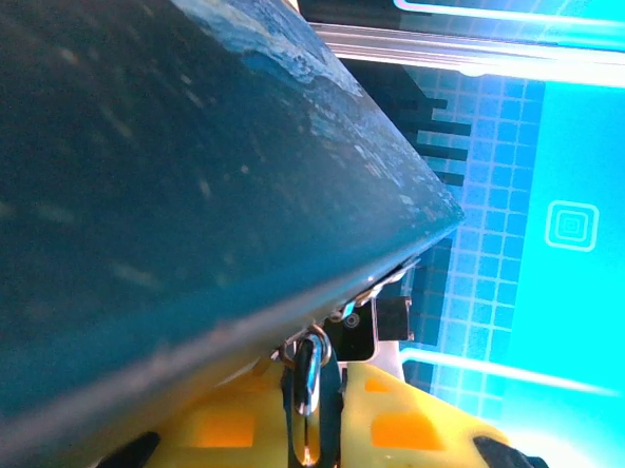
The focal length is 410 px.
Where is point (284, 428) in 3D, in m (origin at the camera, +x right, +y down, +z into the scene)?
(-0.004, 0.031, 0.064)

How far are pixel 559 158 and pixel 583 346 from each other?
299 mm

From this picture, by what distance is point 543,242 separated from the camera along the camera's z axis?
2.146ft

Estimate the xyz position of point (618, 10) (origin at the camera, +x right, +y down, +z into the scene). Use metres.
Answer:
(0.415, -0.305, 0.561)

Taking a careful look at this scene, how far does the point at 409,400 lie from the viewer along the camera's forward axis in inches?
2.86

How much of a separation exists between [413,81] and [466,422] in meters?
0.717

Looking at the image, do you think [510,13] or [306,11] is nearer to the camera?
[510,13]

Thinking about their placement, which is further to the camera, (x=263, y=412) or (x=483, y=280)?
(x=483, y=280)

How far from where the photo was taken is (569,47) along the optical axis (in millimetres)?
646

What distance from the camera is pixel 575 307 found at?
63.7cm

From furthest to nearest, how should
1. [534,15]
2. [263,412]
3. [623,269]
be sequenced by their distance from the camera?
[623,269] → [534,15] → [263,412]

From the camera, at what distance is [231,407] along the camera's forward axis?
0.071m

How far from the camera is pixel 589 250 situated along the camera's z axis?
2.112ft

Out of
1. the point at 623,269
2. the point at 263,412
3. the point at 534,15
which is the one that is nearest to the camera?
the point at 263,412

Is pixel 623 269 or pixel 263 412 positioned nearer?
pixel 263 412

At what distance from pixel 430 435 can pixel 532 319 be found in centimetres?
67.3

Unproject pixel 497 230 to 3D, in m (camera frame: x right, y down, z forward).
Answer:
(0.300, -0.006, 0.665)

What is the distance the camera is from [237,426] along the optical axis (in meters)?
0.067

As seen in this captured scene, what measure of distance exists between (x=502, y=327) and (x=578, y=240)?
0.597ft

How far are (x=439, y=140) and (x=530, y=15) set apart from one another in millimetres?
213

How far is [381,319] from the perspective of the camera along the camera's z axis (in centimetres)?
21.4

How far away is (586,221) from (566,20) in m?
0.302

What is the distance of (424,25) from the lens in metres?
0.656
